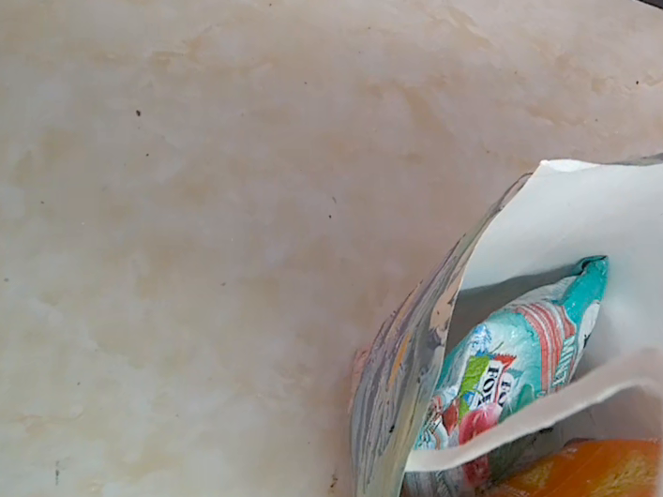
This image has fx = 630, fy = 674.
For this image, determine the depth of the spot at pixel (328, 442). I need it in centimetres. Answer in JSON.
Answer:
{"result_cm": 38.7}
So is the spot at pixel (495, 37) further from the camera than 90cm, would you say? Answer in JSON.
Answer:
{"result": false}
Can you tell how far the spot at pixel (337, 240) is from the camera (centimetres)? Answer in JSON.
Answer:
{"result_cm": 43.4}
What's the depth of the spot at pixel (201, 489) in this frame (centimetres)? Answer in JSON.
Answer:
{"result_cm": 37.2}
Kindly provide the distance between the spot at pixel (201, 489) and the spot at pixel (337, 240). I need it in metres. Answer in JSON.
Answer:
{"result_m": 0.159}
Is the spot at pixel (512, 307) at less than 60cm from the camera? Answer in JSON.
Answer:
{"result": true}
